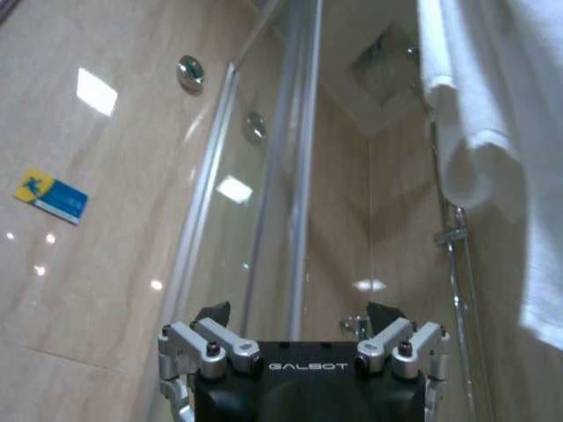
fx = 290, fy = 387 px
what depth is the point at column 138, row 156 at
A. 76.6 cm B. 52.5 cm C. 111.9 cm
A.
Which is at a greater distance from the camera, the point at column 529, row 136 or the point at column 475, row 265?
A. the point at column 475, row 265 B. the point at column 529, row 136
A.
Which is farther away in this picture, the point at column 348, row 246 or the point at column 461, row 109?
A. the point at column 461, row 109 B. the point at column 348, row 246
B.
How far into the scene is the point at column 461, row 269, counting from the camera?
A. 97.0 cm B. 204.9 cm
A.
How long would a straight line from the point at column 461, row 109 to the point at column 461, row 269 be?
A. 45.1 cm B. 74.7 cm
B.
